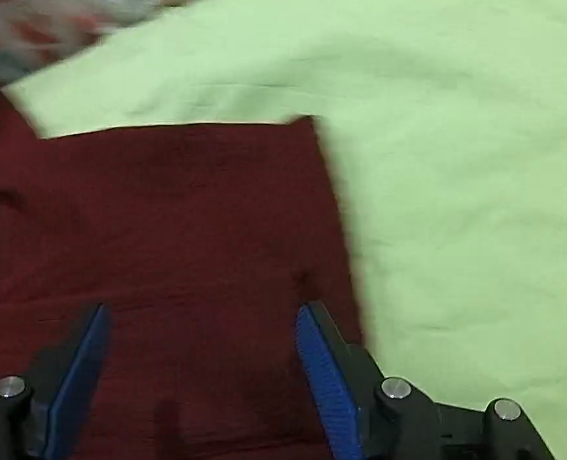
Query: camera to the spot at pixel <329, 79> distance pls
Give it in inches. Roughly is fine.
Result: 9
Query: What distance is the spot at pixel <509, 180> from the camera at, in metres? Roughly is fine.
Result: 0.16
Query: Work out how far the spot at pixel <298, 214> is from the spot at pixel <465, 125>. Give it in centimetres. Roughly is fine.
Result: 10
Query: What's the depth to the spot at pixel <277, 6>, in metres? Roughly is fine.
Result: 0.26
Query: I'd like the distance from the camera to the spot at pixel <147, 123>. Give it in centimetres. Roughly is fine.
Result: 24
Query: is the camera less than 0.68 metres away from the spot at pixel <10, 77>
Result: Yes
